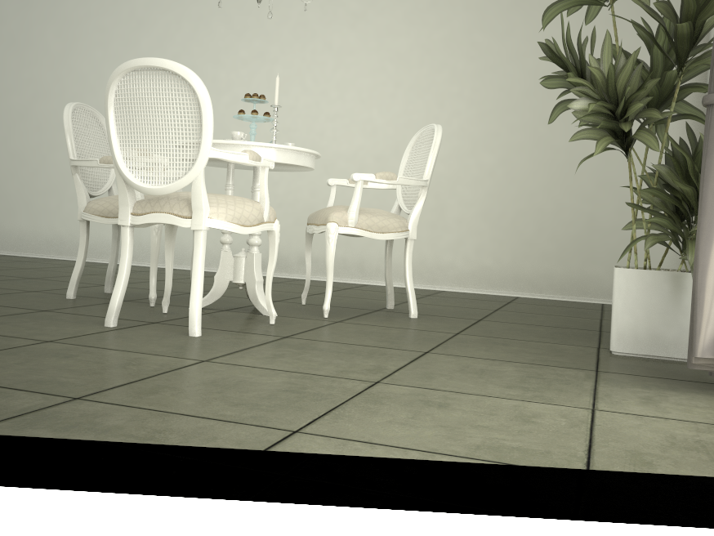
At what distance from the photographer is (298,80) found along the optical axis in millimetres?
6105

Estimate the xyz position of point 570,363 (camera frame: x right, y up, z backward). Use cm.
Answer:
(79, -35, -268)

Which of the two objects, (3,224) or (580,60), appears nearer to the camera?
(580,60)

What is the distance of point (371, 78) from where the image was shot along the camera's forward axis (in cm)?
589

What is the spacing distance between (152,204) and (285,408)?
1420 mm

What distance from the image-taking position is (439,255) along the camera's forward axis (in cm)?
575

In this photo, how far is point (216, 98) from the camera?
20.9 ft

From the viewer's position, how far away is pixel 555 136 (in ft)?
17.7

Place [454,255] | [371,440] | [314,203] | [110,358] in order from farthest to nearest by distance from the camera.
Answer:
[314,203]
[454,255]
[110,358]
[371,440]

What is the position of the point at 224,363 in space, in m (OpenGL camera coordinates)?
(-0.42, -0.30, -2.35)

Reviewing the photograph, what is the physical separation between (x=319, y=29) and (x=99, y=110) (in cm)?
230

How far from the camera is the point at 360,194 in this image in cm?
362

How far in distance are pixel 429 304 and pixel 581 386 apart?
7.63 feet

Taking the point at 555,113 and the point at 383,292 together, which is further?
the point at 383,292

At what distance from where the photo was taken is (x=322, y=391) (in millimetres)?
2017

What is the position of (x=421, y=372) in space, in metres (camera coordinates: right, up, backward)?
(0.21, -0.34, -2.35)

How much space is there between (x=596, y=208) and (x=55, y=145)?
5.02m

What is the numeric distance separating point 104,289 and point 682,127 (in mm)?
4109

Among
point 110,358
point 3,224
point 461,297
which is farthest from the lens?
point 3,224

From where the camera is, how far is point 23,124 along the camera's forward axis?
23.2 ft

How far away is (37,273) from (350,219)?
283cm

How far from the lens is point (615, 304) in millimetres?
2935

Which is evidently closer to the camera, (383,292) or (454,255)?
(383,292)
